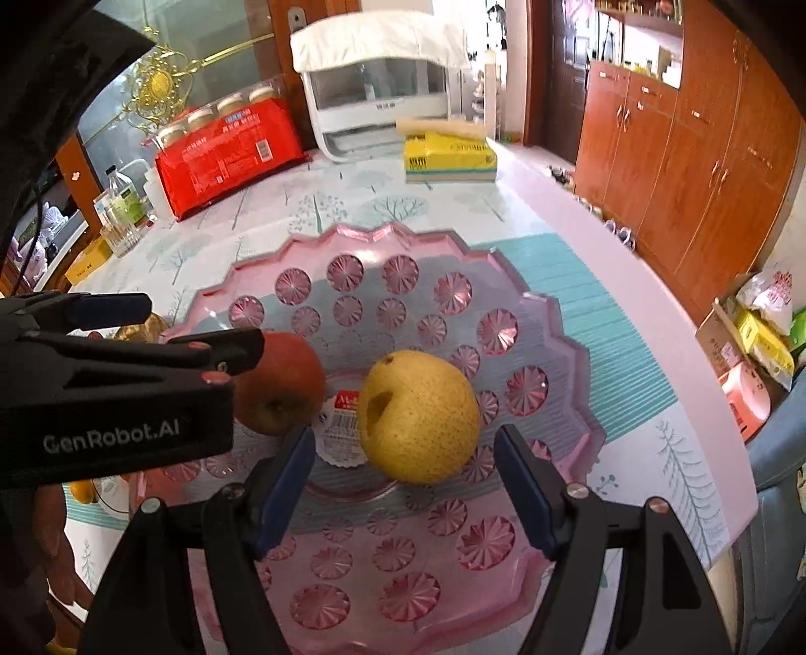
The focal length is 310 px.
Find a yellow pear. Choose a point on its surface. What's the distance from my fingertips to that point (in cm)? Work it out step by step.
Where the fingertips would meet: pixel (406, 431), depth ≈ 12.9 cm
Yellow pear: pixel (418, 410), depth ≈ 13.3 cm
Forward = object depth - fingertip depth = 13.3 - 12.9 = 0.4 cm
Right of the fingertips ≈ 0.5 cm
Down from the fingertips ≈ -0.9 cm
Distance = sqrt(forward^2 + right^2 + down^2) = sqrt(0.4^2 + 0.5^2 + (-0.9)^2) = 1.1 cm
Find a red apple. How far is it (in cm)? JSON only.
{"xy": [281, 394], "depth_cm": 15.9}
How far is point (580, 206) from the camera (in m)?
0.35
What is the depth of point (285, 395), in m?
0.16
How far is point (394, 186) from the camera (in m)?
0.40
